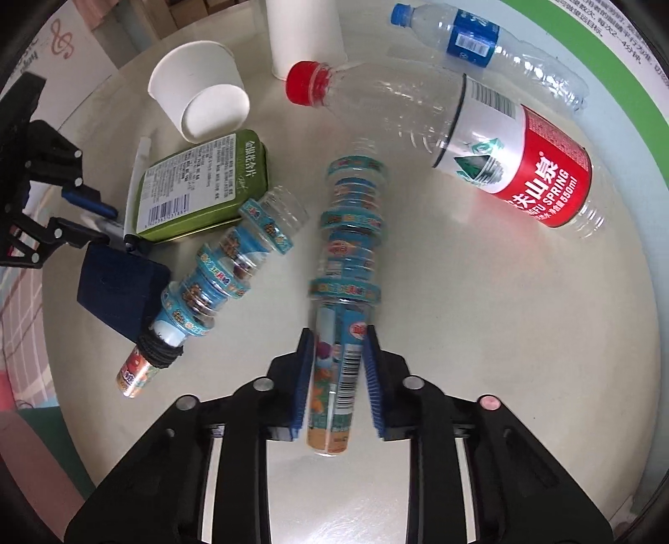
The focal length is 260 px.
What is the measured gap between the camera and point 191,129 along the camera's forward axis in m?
0.137

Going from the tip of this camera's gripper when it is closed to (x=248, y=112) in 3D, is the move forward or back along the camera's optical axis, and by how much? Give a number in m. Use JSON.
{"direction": "forward", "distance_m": 0.023}

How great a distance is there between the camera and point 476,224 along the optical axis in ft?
0.439

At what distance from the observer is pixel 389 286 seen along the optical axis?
12.9cm

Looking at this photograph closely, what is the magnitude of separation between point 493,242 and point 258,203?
0.431 feet

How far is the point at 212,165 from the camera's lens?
12.7 centimetres

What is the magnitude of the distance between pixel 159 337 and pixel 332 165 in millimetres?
126

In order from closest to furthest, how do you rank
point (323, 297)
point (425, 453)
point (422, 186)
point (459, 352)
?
point (425, 453) < point (323, 297) < point (459, 352) < point (422, 186)

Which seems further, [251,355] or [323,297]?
[251,355]

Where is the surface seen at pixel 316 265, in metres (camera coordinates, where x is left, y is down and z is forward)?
(0.011, -0.005, 0.134)

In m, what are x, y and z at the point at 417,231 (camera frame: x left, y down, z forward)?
(-0.043, -0.024, 0.135)

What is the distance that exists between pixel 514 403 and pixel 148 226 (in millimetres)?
241

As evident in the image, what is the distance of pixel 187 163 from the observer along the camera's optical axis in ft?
0.424

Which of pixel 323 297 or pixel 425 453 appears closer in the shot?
pixel 425 453

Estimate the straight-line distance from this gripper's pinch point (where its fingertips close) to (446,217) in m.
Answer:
0.092

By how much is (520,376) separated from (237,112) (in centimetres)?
25.1

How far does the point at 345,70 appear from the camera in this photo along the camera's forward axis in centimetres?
11.0

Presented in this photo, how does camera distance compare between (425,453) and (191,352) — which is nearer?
(425,453)

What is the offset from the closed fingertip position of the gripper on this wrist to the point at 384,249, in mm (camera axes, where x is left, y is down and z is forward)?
(-23, -50, 4)

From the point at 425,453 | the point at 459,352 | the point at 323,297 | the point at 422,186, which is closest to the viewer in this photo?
the point at 425,453

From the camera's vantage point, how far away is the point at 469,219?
0.135 meters

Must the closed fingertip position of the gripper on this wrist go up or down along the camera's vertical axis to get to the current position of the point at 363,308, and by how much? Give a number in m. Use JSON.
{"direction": "up", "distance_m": 0.023}

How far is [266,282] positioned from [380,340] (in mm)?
66

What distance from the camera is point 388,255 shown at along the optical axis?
0.133 metres

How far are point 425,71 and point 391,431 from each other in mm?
152

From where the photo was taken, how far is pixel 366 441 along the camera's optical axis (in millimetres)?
112

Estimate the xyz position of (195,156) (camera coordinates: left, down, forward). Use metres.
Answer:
(0.088, -0.073, 0.130)
